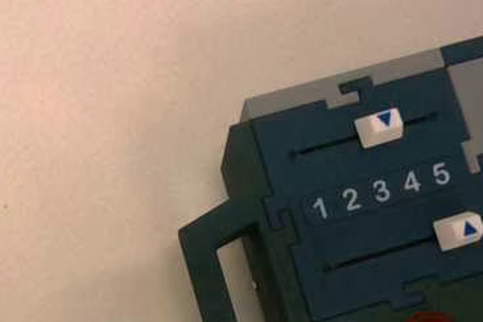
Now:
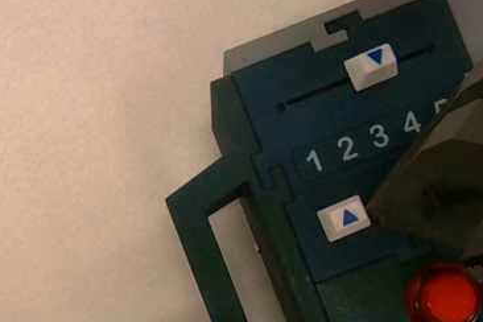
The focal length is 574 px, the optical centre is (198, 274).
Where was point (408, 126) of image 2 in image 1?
[408, 184]
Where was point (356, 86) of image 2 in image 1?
[364, 143]
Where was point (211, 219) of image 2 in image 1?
[219, 253]
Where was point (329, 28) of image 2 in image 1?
[342, 89]
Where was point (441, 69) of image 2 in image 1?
[442, 135]
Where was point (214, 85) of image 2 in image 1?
[233, 129]
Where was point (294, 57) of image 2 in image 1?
[309, 111]
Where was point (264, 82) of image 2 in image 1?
[279, 131]
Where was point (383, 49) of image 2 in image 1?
[391, 113]
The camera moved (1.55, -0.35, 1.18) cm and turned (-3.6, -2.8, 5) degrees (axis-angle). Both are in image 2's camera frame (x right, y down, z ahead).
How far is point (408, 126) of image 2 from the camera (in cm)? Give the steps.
In image 1: (408, 184)
Lens distortion: small
With the camera's turn undone = (408, 184) rotated by (3.6, 2.8, -5) degrees = (433, 125)
Shift in x = 433 - 408 = 25 px
Pixels from centre = 433 - 198 = 235 px
Depth = (focal length · move right - pixels from centre · move ahead) / shift = (574 · 1.55 - 235 · 1.18) / 25 = (889.7 - 277.3) / 25 = 612.4 / 25 = 24.5 cm
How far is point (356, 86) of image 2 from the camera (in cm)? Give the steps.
In image 1: (364, 143)
Lens distortion: small
With the camera's turn undone = (364, 143) rotated by (3.6, 2.8, -5) degrees = (384, 86)
Shift in x = 384 - 356 = 28 px
Pixels from centre = 384 - 198 = 186 px
Depth = (focal length · move right - pixels from centre · move ahead) / shift = (574 · 1.55 - 186 · 1.18) / 28 = (889.7 - 219.48) / 28 = 670.22 / 28 = 23.9 cm
